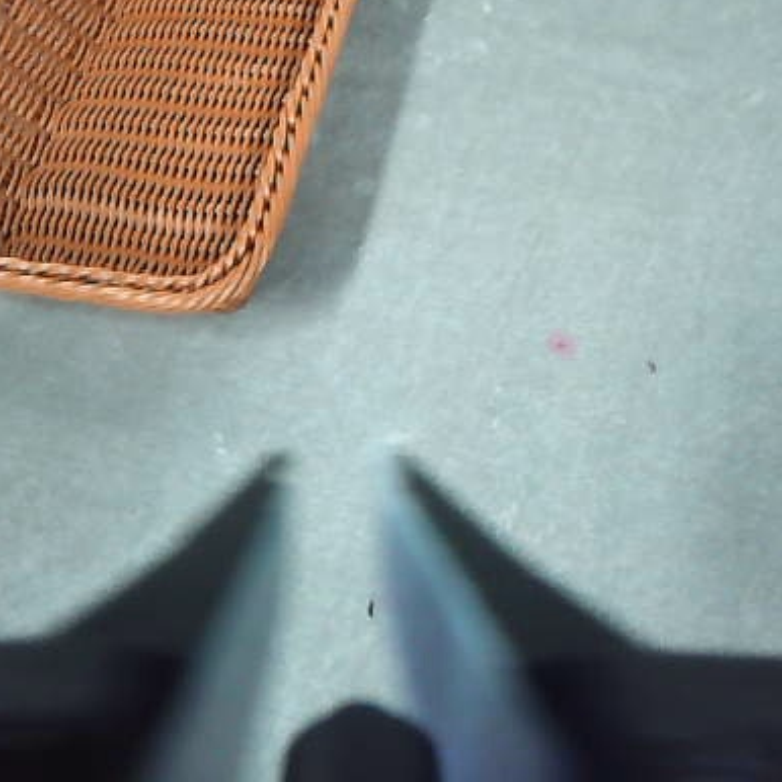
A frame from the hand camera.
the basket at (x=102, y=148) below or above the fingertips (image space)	above
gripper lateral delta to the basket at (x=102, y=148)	5 inches to the left
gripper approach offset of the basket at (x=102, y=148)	14 inches
